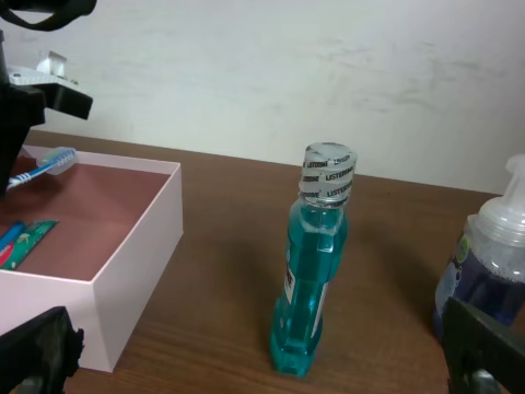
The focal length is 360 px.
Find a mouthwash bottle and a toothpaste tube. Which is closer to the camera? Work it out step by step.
Mouthwash bottle: at (317, 230), depth ≈ 21.2 cm
Toothpaste tube: at (9, 252), depth ≈ 35.7 cm
Comparison: 21.2 < 35.7
Closer to the camera: mouthwash bottle
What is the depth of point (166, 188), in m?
0.341
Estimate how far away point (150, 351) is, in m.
0.286
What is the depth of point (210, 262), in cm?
38.8
